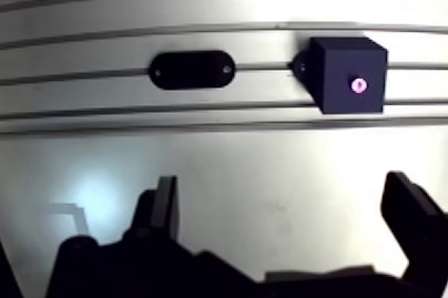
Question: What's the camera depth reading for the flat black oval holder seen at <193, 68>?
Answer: ~0.50 m

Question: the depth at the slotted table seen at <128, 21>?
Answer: ~0.49 m

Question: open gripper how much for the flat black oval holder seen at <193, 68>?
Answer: ~0.05 m

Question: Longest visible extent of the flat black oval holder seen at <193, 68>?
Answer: ~0.11 m

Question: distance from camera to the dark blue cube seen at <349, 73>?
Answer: ~0.44 m

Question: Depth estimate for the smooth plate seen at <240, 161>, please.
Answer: ~0.56 m

